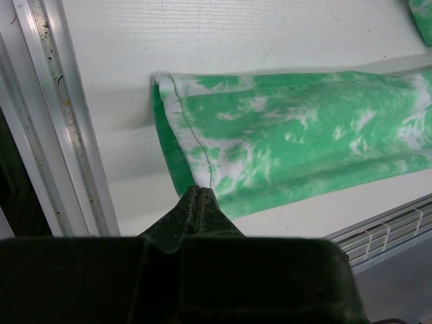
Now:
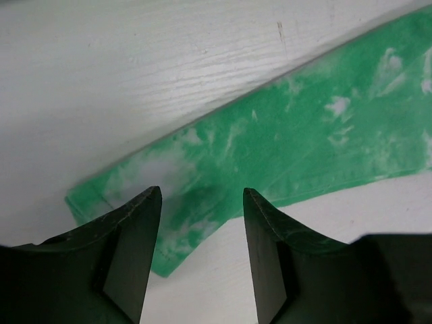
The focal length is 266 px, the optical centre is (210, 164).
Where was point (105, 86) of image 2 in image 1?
out of view
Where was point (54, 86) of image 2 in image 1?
out of view
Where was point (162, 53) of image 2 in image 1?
out of view
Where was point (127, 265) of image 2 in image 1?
on the gripper
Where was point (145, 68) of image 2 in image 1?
out of view
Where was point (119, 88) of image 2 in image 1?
out of view
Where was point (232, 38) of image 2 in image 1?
out of view
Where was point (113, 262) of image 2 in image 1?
on the gripper
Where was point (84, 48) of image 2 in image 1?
out of view
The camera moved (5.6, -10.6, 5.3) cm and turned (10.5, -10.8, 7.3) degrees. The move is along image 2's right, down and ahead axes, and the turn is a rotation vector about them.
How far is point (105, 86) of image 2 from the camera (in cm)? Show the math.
Match in image 1: out of view, so can't triangulate
Estimated depth ≈ 16.1 cm
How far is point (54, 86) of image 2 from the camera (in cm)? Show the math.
Match in image 1: out of view, so can't triangulate
Estimated depth ≈ 15.4 cm
